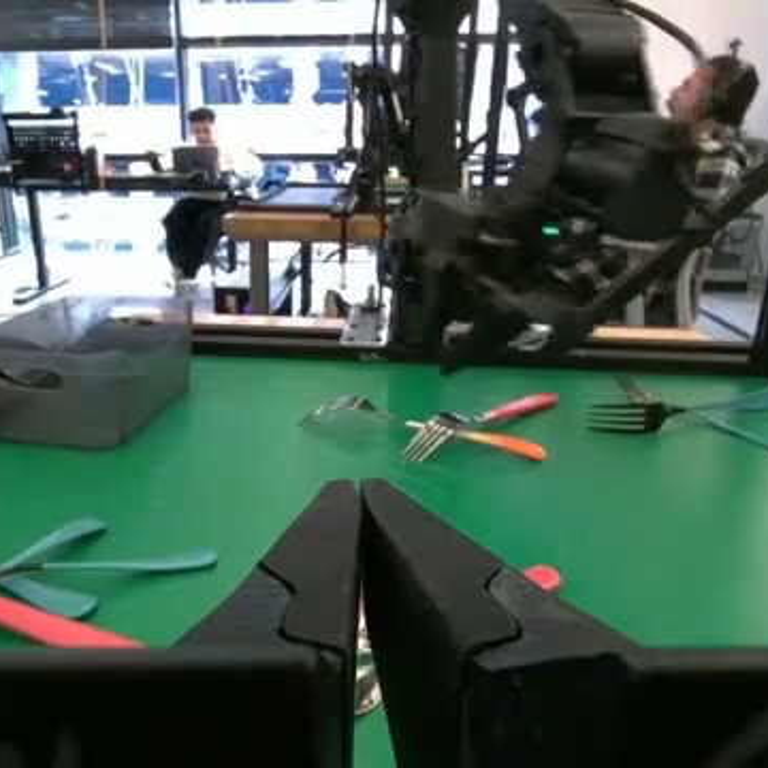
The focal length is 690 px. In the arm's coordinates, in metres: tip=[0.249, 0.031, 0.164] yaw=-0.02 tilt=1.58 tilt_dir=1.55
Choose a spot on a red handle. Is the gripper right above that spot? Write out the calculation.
Red handle: at (33, 621)
Where the gripper would land: below the image
Offset right in the image ≈ -0.138 m
Offset up in the image ≈ 0.183 m
Image right, in the arm's axes = (cos(yaw), sin(yaw)) = (cos(-0.02), sin(-0.02)) = (1.000, -0.020)
Image up, in the arm's axes = (-sin(yaw), cos(yaw)) = (0.020, 1.000)
Move = offset right · image right + offset up · image up = -0.138 · (1.000, -0.020) + 0.183 · (0.020, 1.000) = (-0.134, 0.186) m
Target = tip + move = (0.249, 0.031) + (-0.134, 0.186) = (0.115, 0.217) m
Distance to move = √((-0.134)² + 0.186²) = 0.229 m
Lined up (within 0.02 m)? 0.229 ≥ 0.02, so no
